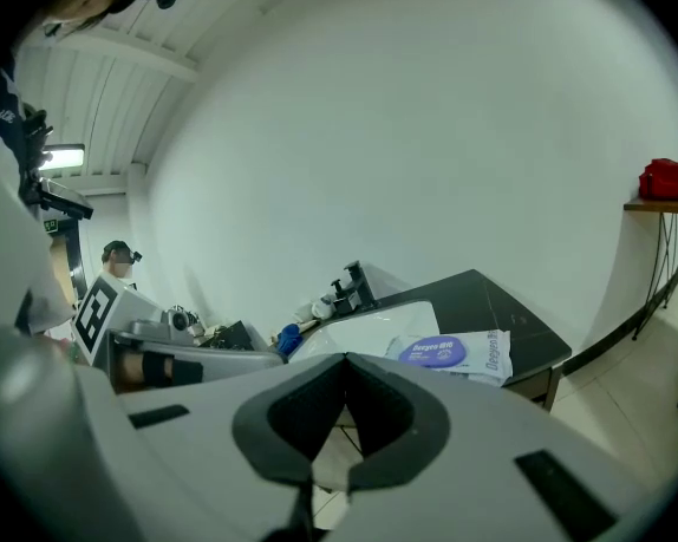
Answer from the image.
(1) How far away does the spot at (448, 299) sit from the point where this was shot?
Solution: The spot at (448, 299) sits about 45.4 centimetres away.
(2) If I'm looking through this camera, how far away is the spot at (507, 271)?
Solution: That's 50.0 centimetres.
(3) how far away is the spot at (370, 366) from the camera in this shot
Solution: It's 9.4 centimetres away.
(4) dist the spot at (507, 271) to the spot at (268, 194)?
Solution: About 104.3 centimetres apart.
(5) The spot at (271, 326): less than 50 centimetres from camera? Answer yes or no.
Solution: No.
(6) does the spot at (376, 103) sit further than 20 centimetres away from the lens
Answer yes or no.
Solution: Yes.
